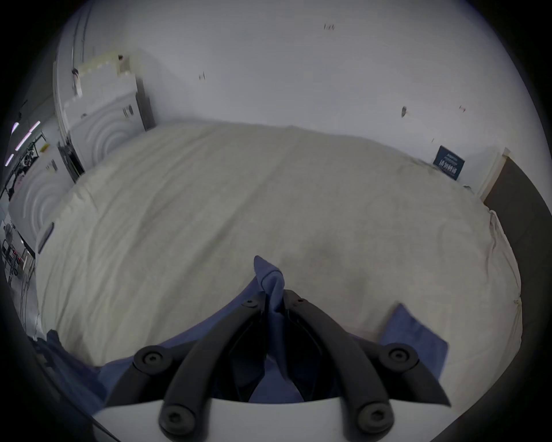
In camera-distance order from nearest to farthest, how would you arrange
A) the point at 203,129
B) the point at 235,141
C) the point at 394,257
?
the point at 394,257, the point at 235,141, the point at 203,129

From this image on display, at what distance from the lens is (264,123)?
2.300 ft

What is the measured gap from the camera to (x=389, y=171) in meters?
0.38

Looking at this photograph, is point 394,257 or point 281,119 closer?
point 394,257

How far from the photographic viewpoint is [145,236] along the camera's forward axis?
0.23 meters

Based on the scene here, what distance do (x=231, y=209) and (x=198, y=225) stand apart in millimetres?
62

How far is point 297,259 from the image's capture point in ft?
0.70

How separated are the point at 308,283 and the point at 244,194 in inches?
7.63

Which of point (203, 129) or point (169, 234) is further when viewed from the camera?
point (203, 129)

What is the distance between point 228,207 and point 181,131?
672 millimetres

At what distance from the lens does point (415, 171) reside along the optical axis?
39.2cm

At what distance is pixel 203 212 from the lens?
26.9 cm

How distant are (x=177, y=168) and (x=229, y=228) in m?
0.28

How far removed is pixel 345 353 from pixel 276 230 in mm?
205

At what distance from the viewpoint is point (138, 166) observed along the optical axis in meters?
0.41

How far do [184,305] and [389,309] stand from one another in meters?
0.26

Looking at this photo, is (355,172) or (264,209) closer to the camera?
(264,209)

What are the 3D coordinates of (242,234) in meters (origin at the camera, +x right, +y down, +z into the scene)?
(-0.051, 0.019, 0.240)

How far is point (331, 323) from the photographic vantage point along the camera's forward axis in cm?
6.5

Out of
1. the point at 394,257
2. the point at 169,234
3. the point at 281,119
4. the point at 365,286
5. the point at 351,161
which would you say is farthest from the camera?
the point at 281,119

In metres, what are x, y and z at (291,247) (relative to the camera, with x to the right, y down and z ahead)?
(0.020, 0.036, 0.226)

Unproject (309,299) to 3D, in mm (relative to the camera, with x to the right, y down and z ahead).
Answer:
(39, 93, 179)

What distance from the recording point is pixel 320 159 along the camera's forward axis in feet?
1.30
